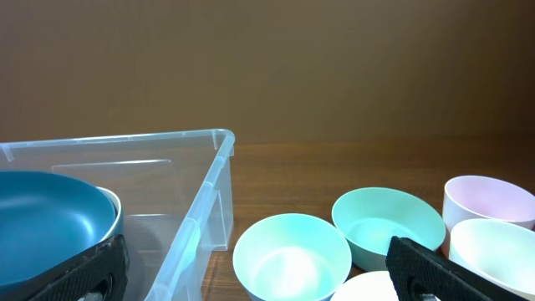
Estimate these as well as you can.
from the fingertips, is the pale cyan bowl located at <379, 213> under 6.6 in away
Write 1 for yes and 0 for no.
0

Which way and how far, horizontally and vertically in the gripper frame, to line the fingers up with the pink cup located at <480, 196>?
right 9.6 in, down 4.1 in

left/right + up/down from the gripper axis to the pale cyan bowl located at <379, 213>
right 6.0 in, down 6.3 in

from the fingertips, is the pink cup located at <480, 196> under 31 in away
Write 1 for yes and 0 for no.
1

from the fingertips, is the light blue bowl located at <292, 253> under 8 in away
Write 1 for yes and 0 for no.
0

